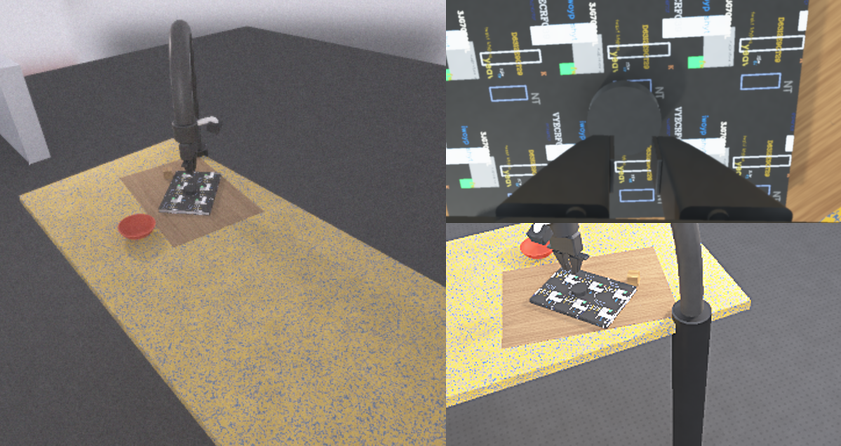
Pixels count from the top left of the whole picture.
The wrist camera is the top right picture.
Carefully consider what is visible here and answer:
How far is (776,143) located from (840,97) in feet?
0.151

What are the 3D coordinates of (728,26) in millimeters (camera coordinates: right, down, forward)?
(44, -45, 197)

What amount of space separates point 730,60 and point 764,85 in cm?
2.4

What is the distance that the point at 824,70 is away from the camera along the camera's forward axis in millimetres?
220

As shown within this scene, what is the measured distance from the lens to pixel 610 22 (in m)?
0.192

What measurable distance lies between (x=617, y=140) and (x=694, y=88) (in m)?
0.052

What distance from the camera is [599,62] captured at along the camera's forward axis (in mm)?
200

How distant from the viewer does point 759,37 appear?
0.200m

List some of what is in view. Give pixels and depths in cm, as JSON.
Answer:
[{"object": "book", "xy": [593, 34], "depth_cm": 19.4}, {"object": "cap", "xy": [625, 115], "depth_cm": 19.9}]

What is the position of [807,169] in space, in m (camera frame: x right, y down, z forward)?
(0.102, 0.036, 0.243)

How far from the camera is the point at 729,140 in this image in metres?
0.221

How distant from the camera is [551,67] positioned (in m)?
0.199

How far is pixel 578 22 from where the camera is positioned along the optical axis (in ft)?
0.628

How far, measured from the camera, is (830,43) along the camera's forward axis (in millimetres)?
215
